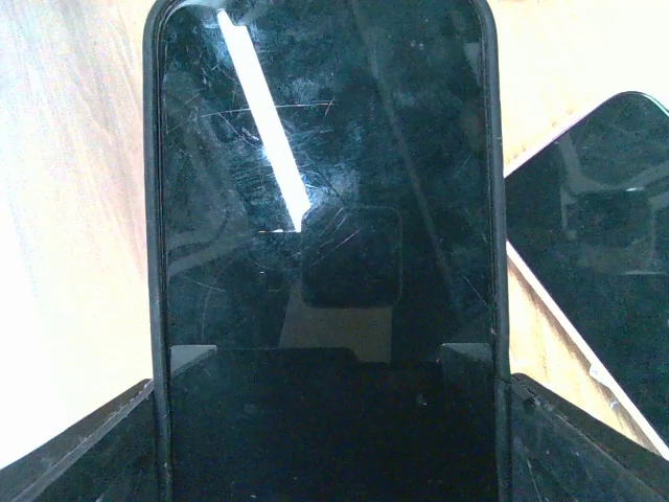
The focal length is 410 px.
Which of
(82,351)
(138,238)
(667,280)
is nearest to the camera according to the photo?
(667,280)

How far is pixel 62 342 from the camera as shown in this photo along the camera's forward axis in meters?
0.439

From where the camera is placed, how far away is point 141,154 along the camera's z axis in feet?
1.078

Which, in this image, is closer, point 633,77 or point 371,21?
point 371,21

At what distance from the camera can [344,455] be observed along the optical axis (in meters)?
0.086

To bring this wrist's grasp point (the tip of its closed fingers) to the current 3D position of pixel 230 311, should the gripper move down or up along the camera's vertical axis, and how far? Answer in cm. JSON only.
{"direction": "up", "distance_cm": 2.2}

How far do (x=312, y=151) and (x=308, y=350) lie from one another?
0.137 ft

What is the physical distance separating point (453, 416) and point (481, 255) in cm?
3.4

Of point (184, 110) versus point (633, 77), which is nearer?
point (184, 110)

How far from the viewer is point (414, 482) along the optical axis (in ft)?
0.281

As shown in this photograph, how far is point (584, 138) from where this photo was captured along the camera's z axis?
15.4 cm

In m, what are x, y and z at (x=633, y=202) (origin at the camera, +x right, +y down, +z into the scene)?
(0.109, -0.019, 0.147)

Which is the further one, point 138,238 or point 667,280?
point 138,238

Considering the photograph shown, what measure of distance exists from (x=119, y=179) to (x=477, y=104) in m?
0.342

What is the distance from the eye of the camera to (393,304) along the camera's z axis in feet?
0.280

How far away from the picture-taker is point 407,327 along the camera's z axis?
8.5cm

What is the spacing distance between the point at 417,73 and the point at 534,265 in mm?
114

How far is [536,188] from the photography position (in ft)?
0.540

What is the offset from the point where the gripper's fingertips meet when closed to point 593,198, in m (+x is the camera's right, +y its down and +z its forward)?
(0.098, -0.056, 0.059)

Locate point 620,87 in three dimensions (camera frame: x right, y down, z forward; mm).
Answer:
(110, -64, 155)

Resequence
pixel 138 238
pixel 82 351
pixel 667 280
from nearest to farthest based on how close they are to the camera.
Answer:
pixel 667 280, pixel 138 238, pixel 82 351

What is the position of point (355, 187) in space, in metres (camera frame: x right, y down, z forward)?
(0.005, -0.014, 0.085)

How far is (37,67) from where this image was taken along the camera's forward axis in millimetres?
414

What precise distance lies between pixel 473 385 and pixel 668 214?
4.50 inches

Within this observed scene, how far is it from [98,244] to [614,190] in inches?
15.52

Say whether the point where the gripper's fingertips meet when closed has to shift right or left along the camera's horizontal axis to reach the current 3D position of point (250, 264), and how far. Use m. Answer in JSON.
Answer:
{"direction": "left", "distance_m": 0.018}

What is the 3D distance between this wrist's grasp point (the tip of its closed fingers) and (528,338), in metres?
0.123
